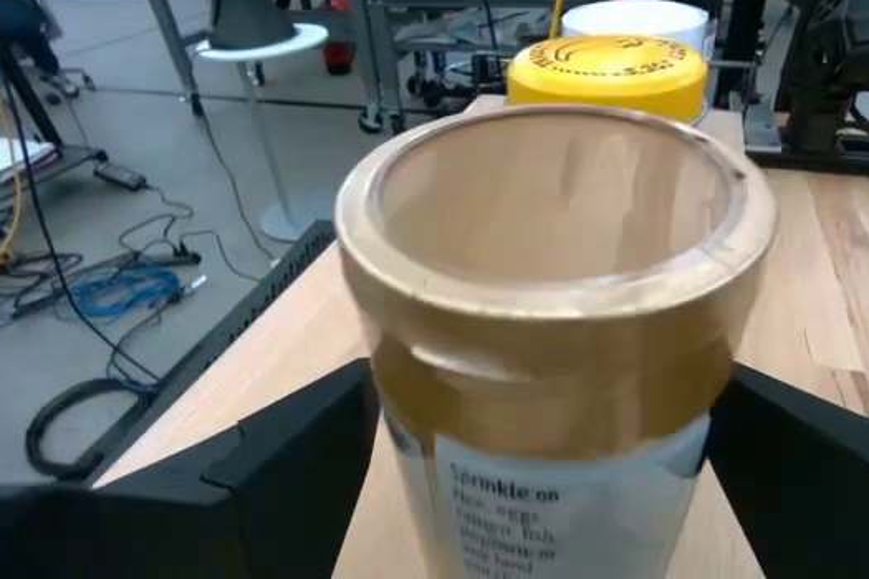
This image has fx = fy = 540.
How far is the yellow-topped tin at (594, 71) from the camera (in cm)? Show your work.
Physical size ~ 4.8 cm
Edges: (513, 63), (704, 82)
Apparent size = sqrt((704 - 513)**2 + (82 - 63)**2) = 192 px
Distance from the camera = focal length * physical size / apparent size = 540 * 4.8 / 192 = 13.5 cm
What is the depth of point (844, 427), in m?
0.070
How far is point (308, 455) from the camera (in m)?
0.072
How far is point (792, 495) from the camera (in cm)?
7.5
